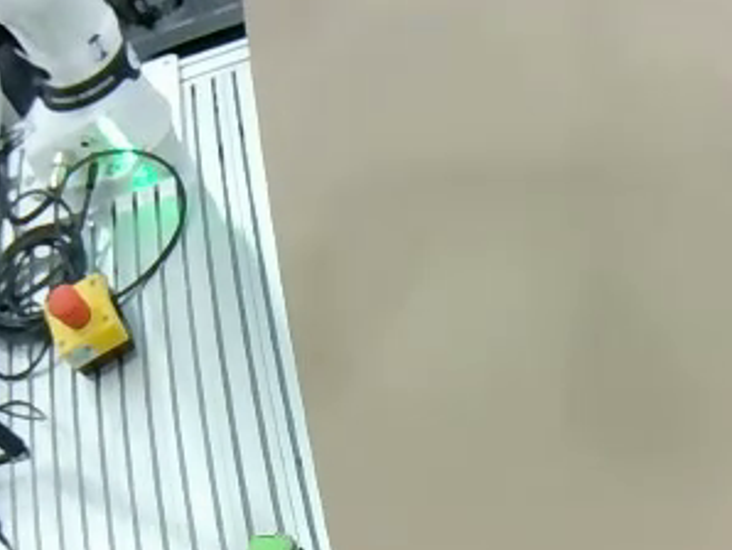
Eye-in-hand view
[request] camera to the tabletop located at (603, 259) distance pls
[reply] 74.1 centimeters
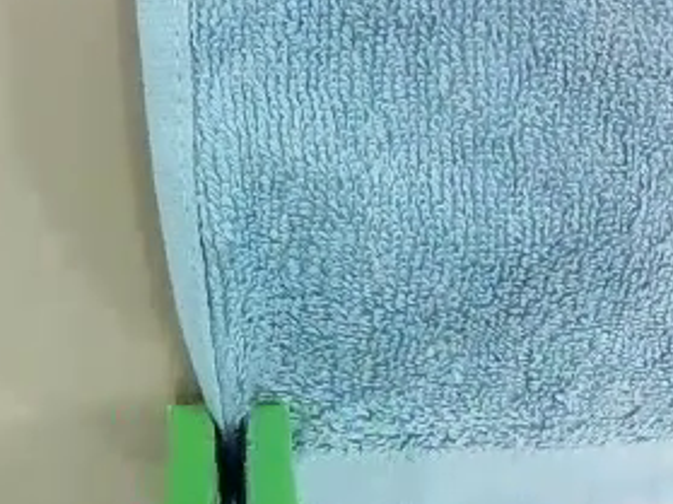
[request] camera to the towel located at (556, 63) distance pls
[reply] 13.4 centimeters
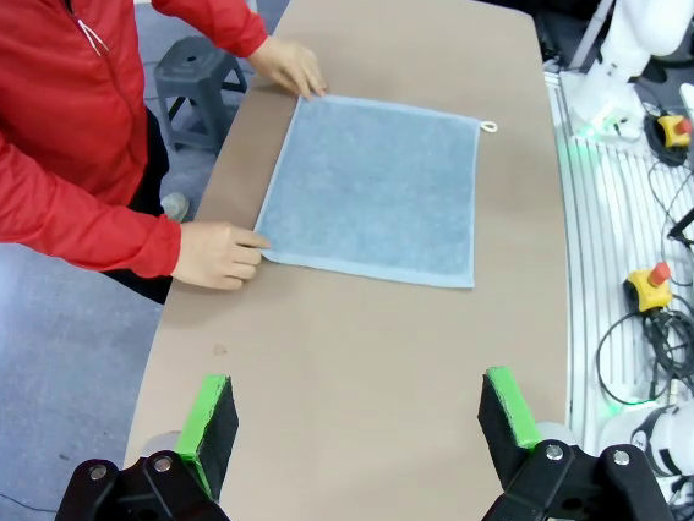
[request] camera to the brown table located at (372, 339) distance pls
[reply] 60.5 centimeters
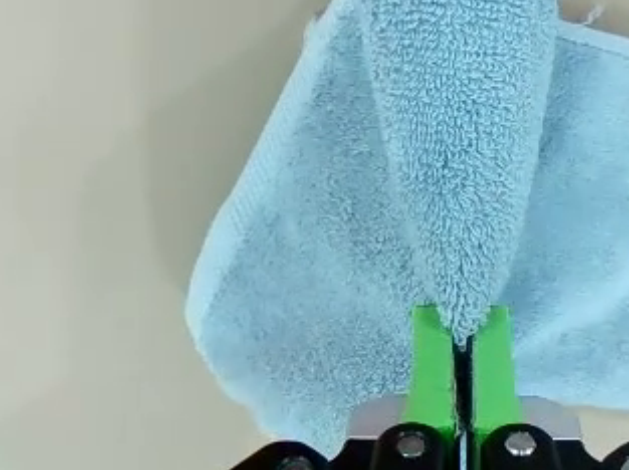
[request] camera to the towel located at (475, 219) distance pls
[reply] 14.0 centimeters
